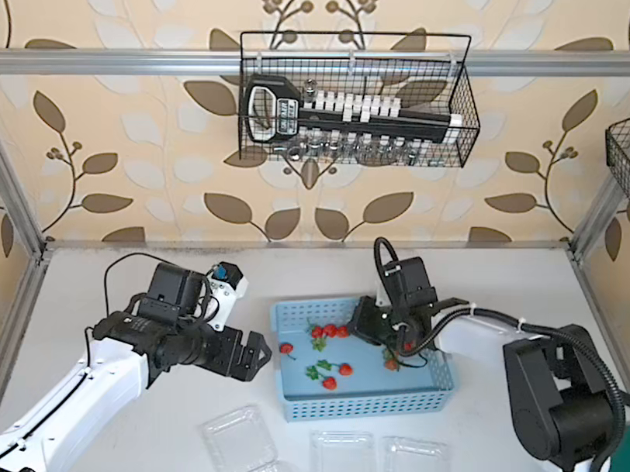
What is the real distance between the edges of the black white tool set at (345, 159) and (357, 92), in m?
0.11
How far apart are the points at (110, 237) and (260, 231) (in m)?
0.33
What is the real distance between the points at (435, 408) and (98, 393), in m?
0.62
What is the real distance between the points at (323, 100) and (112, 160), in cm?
47.4
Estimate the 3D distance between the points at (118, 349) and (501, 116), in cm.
82.6
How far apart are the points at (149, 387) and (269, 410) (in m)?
0.39
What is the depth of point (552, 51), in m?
0.93
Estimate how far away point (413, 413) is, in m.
0.97
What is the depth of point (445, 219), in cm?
122.6
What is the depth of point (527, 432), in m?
0.61
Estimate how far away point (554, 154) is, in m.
1.10
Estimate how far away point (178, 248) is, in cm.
124.9
